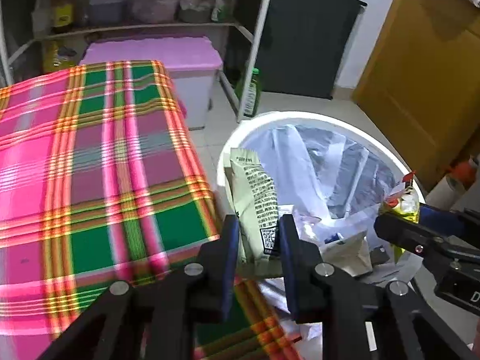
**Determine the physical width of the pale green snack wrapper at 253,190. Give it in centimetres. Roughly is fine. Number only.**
2

